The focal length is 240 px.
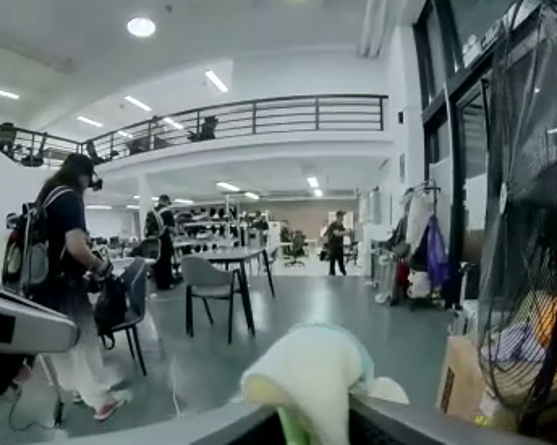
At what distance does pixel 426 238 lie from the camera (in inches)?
98.23

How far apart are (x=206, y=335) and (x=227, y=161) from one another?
3967 mm

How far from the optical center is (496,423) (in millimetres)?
426

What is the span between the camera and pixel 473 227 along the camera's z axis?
2044 millimetres

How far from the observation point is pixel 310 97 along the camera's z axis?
506.2cm

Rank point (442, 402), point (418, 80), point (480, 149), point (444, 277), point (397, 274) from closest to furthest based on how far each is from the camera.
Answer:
1. point (442, 402)
2. point (480, 149)
3. point (444, 277)
4. point (397, 274)
5. point (418, 80)

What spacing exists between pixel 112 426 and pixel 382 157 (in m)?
5.37

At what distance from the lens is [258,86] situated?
535.6cm

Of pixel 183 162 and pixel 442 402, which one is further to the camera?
pixel 183 162

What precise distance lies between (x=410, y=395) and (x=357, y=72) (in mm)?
5849

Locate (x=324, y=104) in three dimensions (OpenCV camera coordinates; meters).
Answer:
(0.891, -2.493, 5.002)

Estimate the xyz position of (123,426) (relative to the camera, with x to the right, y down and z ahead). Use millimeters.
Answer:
(-885, 1012, 931)

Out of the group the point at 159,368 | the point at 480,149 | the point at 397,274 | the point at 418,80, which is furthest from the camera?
the point at 418,80

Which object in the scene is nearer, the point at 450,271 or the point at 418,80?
the point at 450,271

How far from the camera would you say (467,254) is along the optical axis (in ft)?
7.01

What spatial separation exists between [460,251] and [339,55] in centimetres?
486.8

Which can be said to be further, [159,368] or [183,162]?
[183,162]

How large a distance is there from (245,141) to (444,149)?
3.65 metres

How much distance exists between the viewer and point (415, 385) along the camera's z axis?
1125 mm

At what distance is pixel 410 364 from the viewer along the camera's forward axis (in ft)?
4.50

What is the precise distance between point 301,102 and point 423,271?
4.22 meters

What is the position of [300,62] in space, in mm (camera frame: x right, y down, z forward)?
(377, -3552, 5152)

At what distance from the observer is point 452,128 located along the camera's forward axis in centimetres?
242.8
